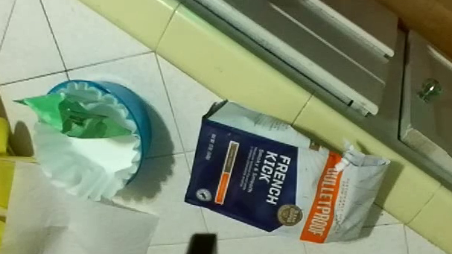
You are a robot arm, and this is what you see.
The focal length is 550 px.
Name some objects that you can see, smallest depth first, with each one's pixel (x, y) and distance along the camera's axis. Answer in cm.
1. green plastic wrapper: [67, 114]; 50.7 cm
2. blue bowl: [137, 109]; 56.0 cm

